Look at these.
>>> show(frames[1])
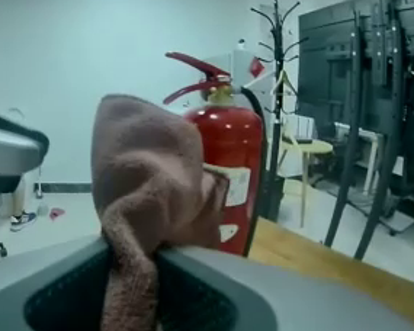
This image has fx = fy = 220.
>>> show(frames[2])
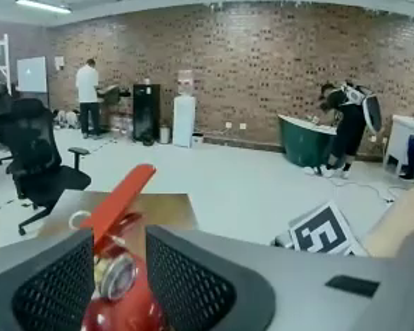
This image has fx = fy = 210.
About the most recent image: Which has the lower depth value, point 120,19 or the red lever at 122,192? The red lever at 122,192.
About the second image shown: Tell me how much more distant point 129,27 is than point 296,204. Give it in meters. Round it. 0.8 metres.
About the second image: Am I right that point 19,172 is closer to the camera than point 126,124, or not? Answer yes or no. Yes.
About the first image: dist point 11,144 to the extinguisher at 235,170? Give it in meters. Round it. 0.3 metres.
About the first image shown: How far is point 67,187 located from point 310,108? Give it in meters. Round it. 2.4 metres.
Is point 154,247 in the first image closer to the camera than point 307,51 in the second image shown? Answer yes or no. Yes.
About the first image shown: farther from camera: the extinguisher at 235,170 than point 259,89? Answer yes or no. No.
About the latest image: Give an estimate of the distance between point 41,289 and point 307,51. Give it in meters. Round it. 4.2 metres.
